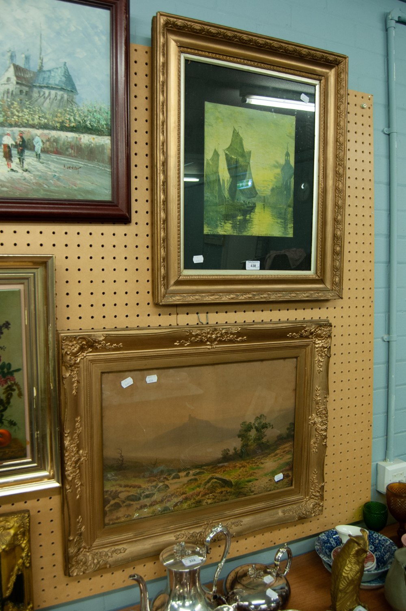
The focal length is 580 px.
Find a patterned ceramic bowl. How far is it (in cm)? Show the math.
Position in the image: (374, 547)
Edge pixels: (314, 544), (392, 559)
Span in pixels = √((392 - 314)² + (559 - 544)²) = 79 px
Real span ≈ 18.8 cm
Depth = focal length × real span / span in pixels = 580 × 18.8 / 79 = 138.0 cm
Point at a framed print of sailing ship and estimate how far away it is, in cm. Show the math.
Position in the image: (245, 166)
Edge pixels: (235, 30), (257, 299)
Span in pixels = √((257 - 235)² + (299 - 30)²) = 270 px
Real span ≈ 57.3 cm
Depth = focal length × real span / span in pixels = 580 × 57.3 / 270 = 123.1 cm
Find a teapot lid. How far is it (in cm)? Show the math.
Position in the image: (183, 556)
Edge pixels: (159, 558), (205, 556)
Span in pixels = √((205 - 159)² + (558 - 556)²) = 46 px
Real span ≈ 9.0 cm
Depth = focal length × real span / span in pixels = 580 × 9.0 / 46 = 113.5 cm
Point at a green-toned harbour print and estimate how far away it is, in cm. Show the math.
Position in the image: (248, 171)
Edge pixels: (243, 108), (253, 234)
Span in pixels = √((253 - 243)² + (234 - 108)²) = 126 px
Real span ≈ 27.0 cm
Depth = focal length × real span / span in pixels = 580 × 27.0 / 126 = 124.3 cm
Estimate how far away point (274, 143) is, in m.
1.26
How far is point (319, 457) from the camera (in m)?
1.38
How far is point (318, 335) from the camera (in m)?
1.35
